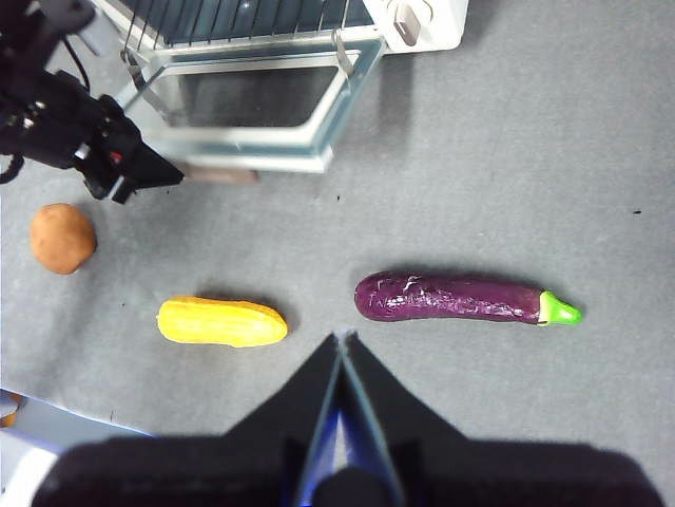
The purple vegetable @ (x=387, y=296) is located 24.7 centimetres from the end effector's fingertips.
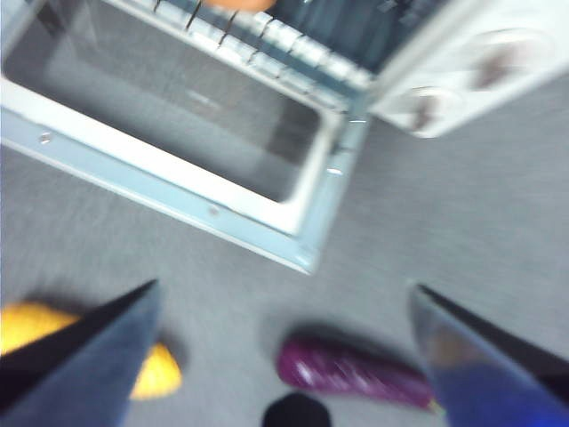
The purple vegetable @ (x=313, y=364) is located 19.4 centimetres from the end effector's fingertips.
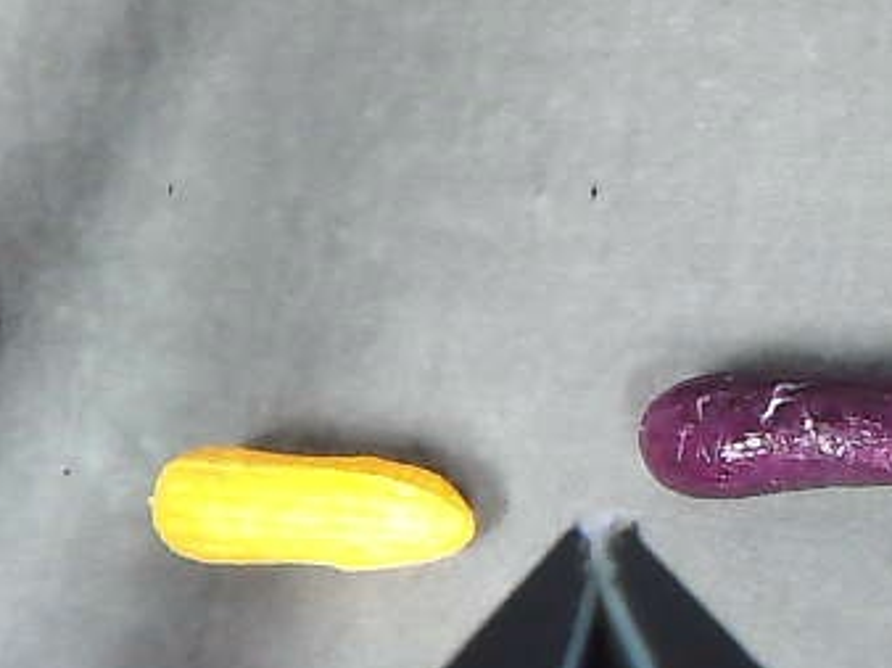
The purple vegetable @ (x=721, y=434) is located 24.8 centimetres from the end effector's fingertips.
